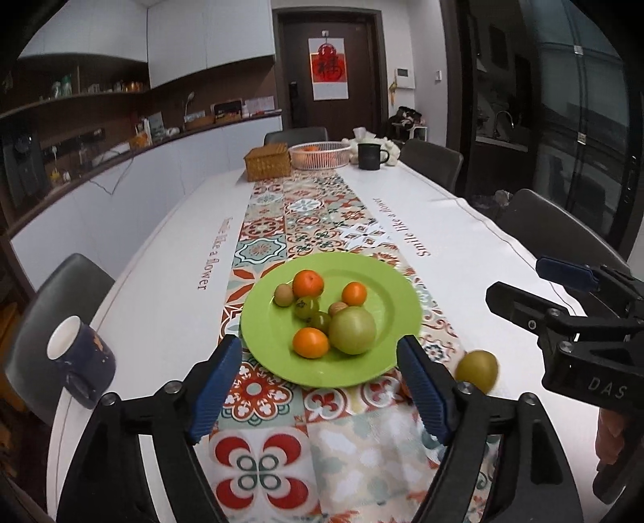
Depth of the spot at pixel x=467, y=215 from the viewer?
52.3 centimeters
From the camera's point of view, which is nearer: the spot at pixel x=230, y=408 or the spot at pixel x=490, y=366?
The spot at pixel x=490, y=366
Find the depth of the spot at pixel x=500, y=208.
171.7 centimeters
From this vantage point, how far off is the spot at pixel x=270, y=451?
18.0 centimeters
